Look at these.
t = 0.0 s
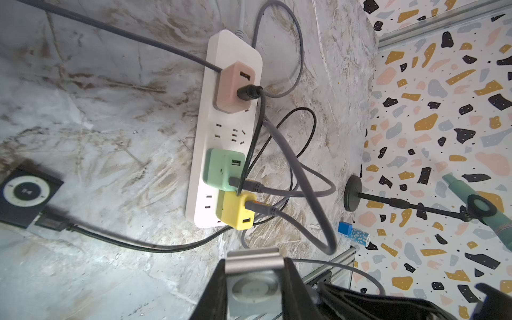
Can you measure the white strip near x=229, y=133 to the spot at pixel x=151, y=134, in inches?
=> 3.6 inches.
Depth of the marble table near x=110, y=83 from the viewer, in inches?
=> 6.8 inches.
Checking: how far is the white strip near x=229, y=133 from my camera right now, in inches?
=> 9.3 inches.
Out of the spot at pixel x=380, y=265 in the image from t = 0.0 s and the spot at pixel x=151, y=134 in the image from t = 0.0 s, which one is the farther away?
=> The spot at pixel x=380, y=265 in the image from t = 0.0 s.
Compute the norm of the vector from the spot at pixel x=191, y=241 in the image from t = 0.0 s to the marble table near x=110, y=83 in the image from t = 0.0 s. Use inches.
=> 7.7 inches.
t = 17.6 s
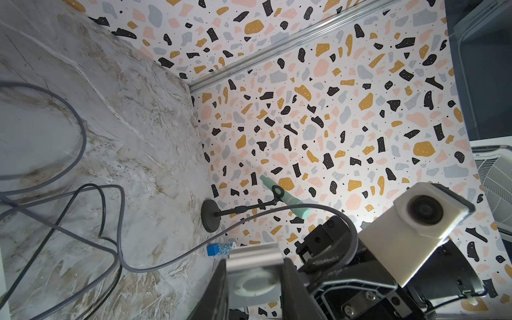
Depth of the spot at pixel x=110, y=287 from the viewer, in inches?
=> 12.8 inches.
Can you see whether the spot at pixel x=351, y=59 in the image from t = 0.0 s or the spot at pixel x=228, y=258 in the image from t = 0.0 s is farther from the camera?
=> The spot at pixel x=351, y=59 in the image from t = 0.0 s.
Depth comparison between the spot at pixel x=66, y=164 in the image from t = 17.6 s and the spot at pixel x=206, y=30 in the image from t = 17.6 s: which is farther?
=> The spot at pixel x=206, y=30 in the image from t = 17.6 s.
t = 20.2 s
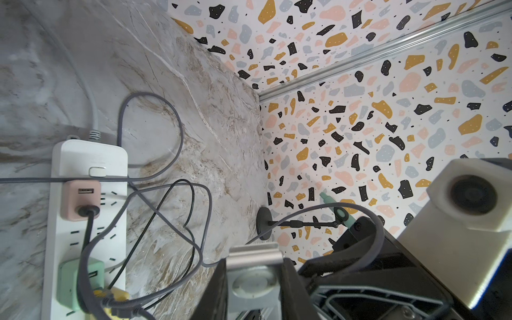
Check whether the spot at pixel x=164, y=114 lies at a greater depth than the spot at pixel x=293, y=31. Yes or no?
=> No.
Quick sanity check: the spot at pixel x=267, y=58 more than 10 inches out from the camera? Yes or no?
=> Yes.
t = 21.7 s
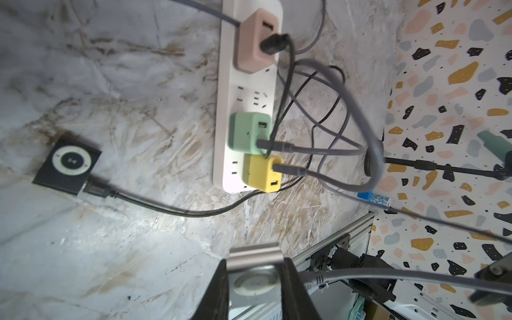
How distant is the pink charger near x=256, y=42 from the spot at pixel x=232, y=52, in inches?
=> 1.8 inches.
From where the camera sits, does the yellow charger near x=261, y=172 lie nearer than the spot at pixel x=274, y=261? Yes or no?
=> No.
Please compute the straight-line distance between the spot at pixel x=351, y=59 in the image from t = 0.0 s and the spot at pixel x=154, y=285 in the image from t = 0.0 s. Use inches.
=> 25.4 inches.
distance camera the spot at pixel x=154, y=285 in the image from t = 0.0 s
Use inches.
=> 8.7 inches.
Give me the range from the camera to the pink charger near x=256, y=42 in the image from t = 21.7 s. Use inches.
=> 6.6 inches.
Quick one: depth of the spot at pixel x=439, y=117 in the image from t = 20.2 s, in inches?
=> 22.9 inches.
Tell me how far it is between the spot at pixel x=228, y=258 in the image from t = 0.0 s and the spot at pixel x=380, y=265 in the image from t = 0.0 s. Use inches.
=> 32.0 inches.
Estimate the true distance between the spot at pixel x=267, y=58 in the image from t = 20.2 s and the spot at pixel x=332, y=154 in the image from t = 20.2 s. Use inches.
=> 16.3 inches.
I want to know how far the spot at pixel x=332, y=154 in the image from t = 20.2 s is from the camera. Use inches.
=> 28.3 inches.
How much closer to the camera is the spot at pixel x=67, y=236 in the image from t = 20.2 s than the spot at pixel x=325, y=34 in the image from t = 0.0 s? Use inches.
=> 7.8 inches.
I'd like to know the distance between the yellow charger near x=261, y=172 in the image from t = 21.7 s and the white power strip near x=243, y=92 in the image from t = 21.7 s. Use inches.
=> 3.7 inches.
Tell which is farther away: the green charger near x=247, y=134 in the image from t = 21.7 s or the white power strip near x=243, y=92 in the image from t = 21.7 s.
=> The white power strip.
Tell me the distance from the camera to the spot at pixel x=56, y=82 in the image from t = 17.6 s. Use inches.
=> 12.6 inches.
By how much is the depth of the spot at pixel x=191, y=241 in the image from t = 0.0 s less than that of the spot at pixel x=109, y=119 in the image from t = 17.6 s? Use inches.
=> 5.8 inches.
